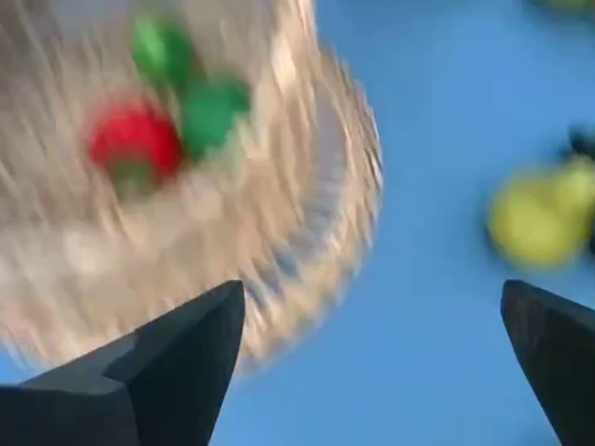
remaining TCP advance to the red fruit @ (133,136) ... 21.5 cm
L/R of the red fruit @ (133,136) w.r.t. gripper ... Left
